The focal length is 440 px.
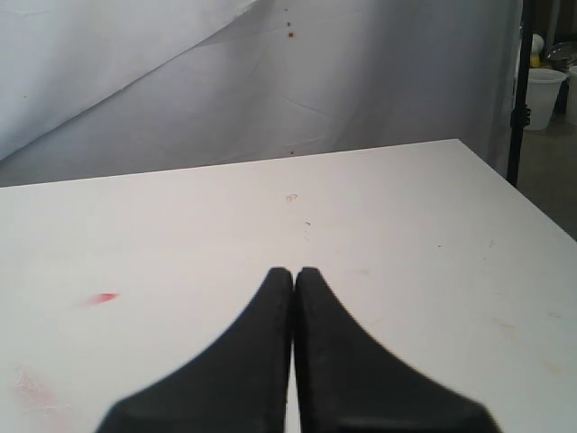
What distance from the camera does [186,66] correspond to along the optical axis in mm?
921

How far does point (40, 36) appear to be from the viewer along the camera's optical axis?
852mm

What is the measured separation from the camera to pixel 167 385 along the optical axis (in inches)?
2.45

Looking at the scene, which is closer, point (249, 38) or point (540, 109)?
point (249, 38)

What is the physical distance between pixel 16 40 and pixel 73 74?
0.362ft

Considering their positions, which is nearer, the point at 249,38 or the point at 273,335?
the point at 273,335

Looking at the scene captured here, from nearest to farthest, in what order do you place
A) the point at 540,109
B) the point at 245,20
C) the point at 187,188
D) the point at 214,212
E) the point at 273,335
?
the point at 273,335 → the point at 214,212 → the point at 187,188 → the point at 245,20 → the point at 540,109

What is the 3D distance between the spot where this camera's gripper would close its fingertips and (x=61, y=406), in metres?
0.30

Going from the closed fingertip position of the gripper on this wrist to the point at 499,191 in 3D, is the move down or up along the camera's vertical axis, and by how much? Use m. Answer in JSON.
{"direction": "up", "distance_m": 0.042}

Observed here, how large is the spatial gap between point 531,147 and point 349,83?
213.7 centimetres

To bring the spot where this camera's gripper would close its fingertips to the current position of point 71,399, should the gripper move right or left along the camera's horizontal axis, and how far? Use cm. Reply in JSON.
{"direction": "left", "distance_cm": 16.8}

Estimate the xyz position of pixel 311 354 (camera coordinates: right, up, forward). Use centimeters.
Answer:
(0.4, -2.6, 7.5)

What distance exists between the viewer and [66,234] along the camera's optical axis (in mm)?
559

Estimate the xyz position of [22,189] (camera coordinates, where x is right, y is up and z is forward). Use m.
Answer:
(-0.403, 0.013, 0.680)

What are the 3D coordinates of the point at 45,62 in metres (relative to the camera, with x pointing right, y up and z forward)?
(-0.472, 0.264, 0.875)

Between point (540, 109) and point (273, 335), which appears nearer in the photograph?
point (273, 335)

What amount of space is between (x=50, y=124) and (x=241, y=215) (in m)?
0.59

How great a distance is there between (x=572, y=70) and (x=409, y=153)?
10.065 ft

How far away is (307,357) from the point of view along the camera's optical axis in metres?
0.08

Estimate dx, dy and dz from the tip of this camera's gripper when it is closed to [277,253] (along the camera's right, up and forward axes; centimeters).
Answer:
(-1.3, -2.7, 37.3)

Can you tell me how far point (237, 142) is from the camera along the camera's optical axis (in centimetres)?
101.5

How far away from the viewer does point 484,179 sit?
2.000 feet

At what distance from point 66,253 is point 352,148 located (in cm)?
70.0

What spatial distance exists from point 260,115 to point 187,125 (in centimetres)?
16.2

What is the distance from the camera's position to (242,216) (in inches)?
22.34

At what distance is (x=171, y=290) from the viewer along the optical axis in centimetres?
45.0

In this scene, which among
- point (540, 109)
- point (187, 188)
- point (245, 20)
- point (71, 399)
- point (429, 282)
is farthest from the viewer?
point (540, 109)
